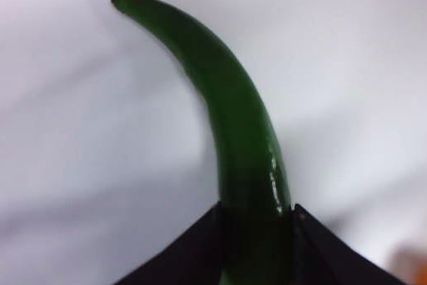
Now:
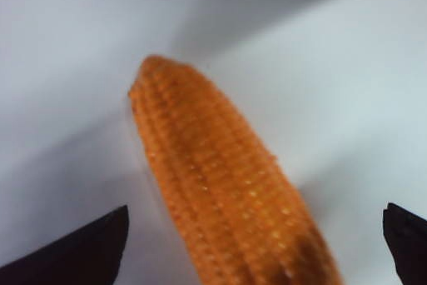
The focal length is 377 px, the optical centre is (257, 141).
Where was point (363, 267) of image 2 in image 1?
on the gripper
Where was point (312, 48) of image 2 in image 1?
out of view
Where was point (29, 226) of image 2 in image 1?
out of view
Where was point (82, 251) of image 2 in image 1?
on the gripper
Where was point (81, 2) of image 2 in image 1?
[290, 150]
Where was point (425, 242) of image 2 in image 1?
on the gripper
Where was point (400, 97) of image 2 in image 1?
out of view
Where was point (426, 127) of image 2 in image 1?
out of view
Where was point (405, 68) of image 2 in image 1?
out of view
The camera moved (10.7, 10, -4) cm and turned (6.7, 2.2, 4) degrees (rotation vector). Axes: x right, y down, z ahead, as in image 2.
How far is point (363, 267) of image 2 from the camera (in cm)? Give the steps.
Same point in image 1: it moves with the camera, so can't triangulate
Estimated depth ≈ 10.5 cm
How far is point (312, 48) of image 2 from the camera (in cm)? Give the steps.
Same point in image 1: out of view, so can't triangulate
Estimated depth ≈ 22.4 cm
